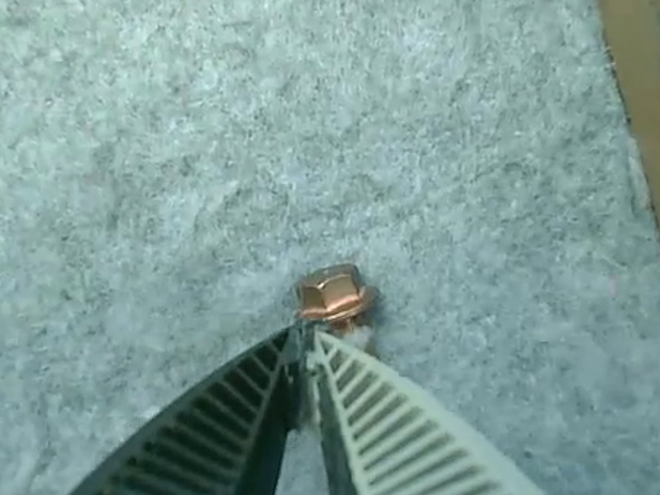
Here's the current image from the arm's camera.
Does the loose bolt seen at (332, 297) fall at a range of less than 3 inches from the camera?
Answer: Nope.
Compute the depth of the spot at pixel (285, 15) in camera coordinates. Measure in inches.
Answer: 6.2 inches.
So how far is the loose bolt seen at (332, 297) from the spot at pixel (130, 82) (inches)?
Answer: Close to 2.8 inches.
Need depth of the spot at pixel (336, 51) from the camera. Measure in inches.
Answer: About 6.2 inches.
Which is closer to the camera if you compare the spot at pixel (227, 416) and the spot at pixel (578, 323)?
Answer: Looks like the spot at pixel (227, 416).
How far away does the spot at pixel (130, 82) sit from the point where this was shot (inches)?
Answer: 6.2 inches, roughly.
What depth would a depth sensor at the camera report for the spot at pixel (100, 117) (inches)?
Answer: Somewhere near 6.2 inches.
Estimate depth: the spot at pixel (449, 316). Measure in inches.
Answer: That's 6.3 inches.
